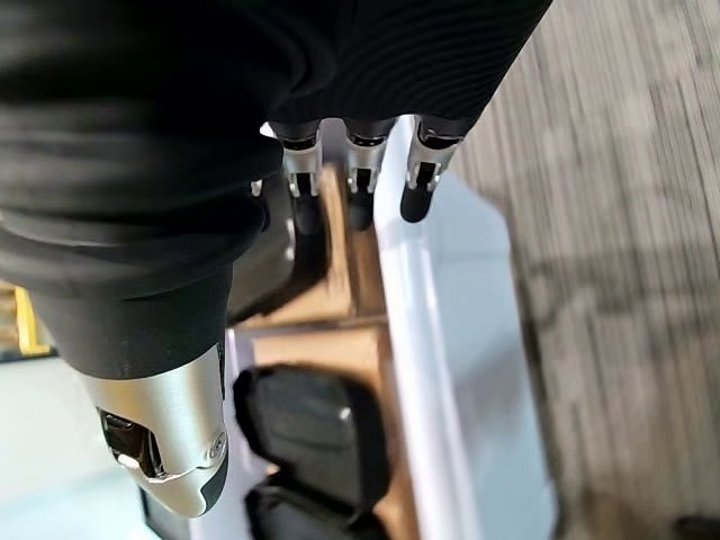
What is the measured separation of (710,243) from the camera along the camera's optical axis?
45.7 centimetres

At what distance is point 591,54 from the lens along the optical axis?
1.755 ft

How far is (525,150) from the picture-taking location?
0.598m

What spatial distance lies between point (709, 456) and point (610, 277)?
0.867 ft

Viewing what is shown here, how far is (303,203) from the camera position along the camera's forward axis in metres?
0.171

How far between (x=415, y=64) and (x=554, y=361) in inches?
24.99

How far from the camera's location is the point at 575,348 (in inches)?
22.18

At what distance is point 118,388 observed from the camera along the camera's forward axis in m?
0.068

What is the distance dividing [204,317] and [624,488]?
0.707 metres

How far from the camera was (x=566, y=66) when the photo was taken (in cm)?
55.6

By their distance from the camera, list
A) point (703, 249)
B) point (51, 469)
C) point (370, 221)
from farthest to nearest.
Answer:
1. point (51, 469)
2. point (703, 249)
3. point (370, 221)

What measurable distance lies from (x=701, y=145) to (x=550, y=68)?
0.794 feet

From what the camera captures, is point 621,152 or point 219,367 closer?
point 219,367

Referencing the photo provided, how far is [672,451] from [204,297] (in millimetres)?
681

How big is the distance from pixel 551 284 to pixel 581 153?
0.677ft

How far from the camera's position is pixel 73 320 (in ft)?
0.188

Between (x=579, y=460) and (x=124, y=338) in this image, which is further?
(x=579, y=460)

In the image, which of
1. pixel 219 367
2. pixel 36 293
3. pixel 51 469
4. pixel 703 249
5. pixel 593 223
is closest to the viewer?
pixel 36 293

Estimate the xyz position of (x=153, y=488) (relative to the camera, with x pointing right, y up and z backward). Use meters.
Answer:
(-0.045, -0.048, -0.084)

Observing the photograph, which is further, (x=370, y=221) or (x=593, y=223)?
(x=593, y=223)

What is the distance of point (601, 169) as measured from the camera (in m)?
0.535

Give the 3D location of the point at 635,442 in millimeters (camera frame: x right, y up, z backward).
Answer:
(426, -226, -516)

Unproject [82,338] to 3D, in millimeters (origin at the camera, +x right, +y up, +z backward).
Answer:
(-44, -9, -60)
